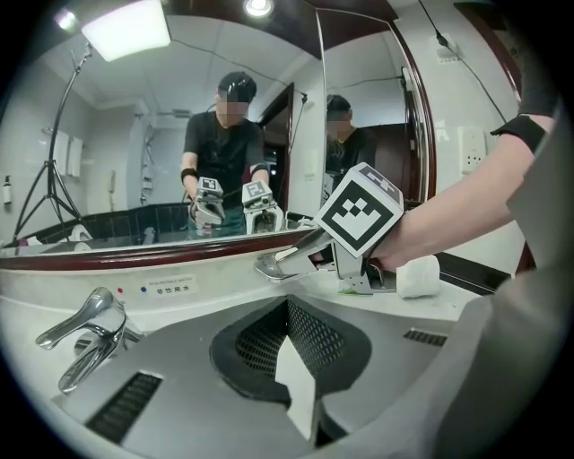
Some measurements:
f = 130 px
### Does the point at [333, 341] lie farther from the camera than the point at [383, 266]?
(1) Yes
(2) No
(2)

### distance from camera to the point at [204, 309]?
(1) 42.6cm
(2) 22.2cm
(2)

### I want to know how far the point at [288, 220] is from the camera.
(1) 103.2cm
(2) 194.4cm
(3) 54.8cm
(1)

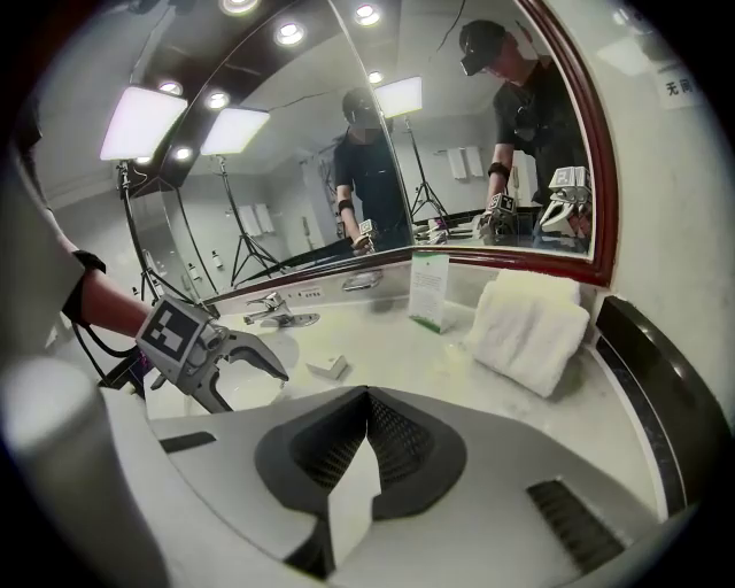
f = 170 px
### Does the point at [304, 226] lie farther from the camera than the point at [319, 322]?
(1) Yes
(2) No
(1)

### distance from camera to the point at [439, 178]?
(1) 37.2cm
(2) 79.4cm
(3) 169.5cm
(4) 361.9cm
(3)

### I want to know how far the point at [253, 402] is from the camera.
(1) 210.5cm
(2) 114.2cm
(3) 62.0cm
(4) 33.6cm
(4)

